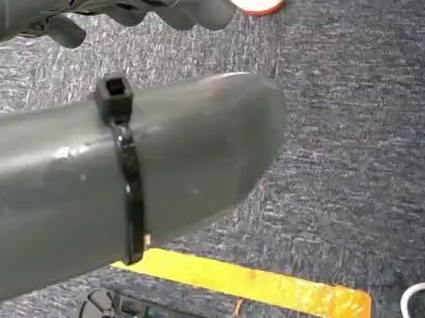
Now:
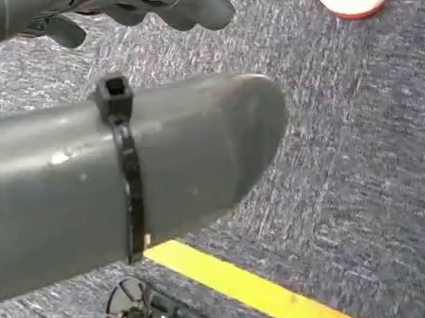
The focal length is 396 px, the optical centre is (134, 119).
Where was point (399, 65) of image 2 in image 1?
[307, 50]
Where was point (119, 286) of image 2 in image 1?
[87, 300]
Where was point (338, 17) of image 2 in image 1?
[250, 15]
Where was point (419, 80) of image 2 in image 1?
[325, 60]
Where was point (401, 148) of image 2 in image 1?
[320, 121]
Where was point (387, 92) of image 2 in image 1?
[301, 74]
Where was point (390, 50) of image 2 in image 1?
[297, 38]
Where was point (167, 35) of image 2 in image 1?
[99, 50]
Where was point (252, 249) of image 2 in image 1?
[209, 237]
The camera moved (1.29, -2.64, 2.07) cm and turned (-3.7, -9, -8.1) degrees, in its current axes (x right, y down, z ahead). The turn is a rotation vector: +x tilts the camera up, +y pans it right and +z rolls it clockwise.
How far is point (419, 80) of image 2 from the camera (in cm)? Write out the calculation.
In image 1: (325, 60)
Lens distortion: too large to triangulate
Estimated depth ≈ 54.1 cm
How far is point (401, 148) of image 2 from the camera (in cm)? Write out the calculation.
In image 1: (320, 121)
Lens distortion: small
Without the rotation = (320, 121) rotated by (3.7, 9, 8.1) degrees = (402, 128)
Shift in y = 128 − 148 = -20 px
Pixels from centre = 128 − 119 = 9 px
Depth = (focal length × move down − pixels from centre × move ahead) / shift = (396 × (-2.64) − 9 × 2.07) / (-20) = (-1045.44 − 18.63) / (-20) = -1064.07 / (-20) = 53.2 cm
